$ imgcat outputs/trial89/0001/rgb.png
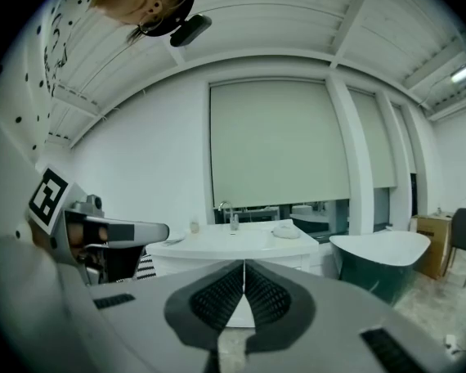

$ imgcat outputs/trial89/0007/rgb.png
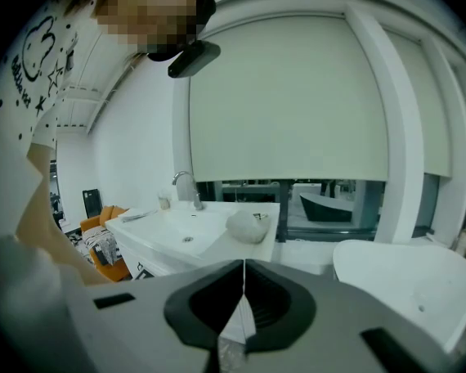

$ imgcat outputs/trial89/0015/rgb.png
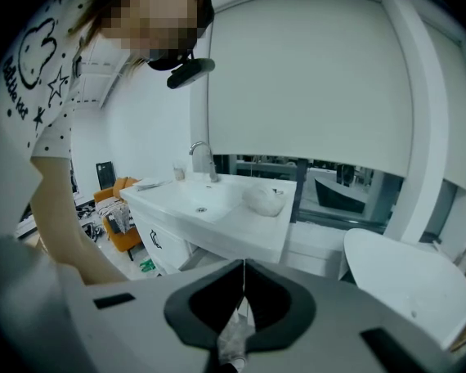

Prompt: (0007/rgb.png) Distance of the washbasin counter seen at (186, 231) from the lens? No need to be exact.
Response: About 0.8 m.

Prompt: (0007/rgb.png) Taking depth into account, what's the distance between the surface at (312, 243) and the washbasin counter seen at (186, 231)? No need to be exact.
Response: About 0.9 m.

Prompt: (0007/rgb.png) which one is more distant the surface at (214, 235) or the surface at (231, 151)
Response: The surface at (231, 151).

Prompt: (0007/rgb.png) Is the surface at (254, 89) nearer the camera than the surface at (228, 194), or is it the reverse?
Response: The surface at (254, 89).

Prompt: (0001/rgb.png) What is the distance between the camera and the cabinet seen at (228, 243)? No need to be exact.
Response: About 0.8 m.

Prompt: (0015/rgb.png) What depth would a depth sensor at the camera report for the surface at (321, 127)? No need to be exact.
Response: About 0.6 m.

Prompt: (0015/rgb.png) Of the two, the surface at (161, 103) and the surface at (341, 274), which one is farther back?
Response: The surface at (161, 103).

